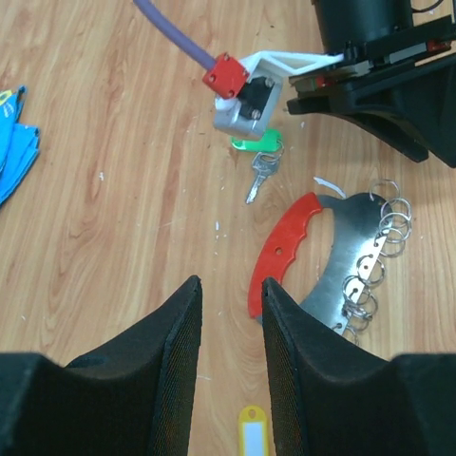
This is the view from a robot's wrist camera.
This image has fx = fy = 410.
the yellow key tag at pixel (253, 427) left/right from fingers ... 1.7 cm to the right
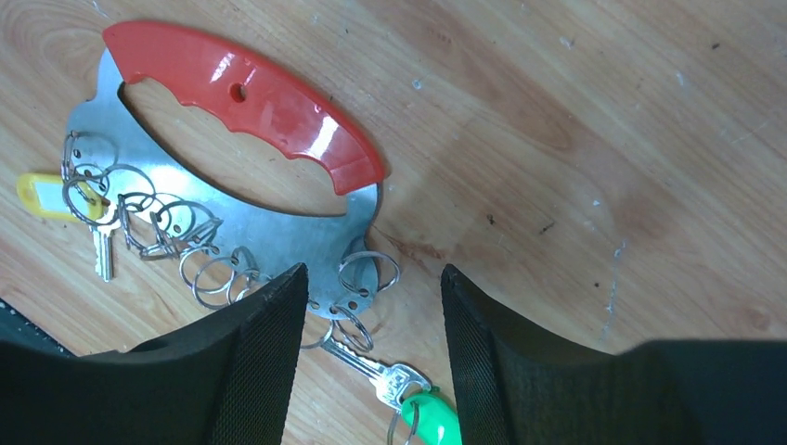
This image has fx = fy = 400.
the green-tagged key at pixel (438, 421) left/right from fingers ... 2.7 cm to the right
